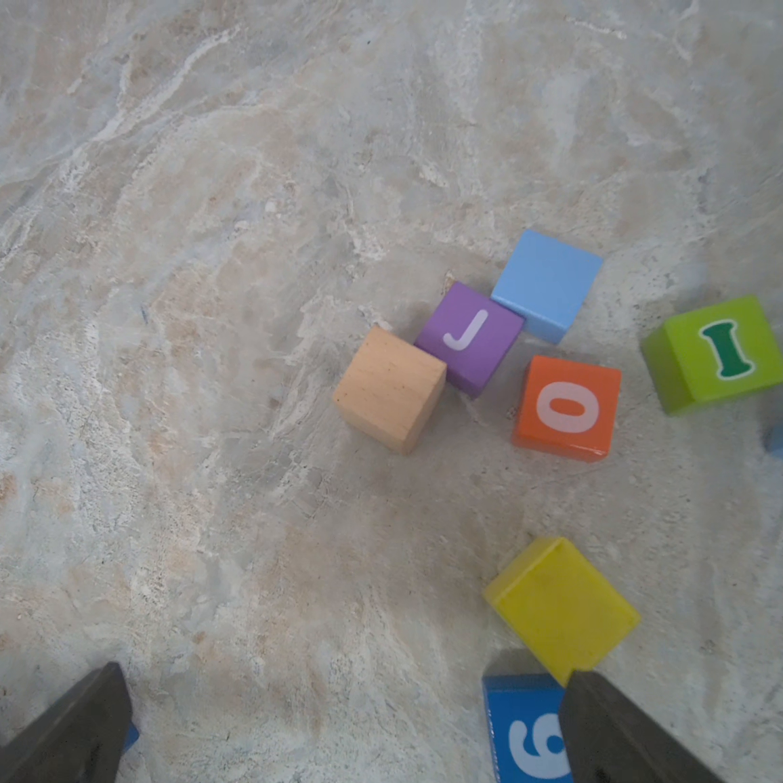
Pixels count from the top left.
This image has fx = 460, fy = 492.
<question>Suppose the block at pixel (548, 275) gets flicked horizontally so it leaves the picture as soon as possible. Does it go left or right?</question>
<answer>right</answer>
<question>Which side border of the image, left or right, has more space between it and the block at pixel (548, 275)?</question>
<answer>left</answer>
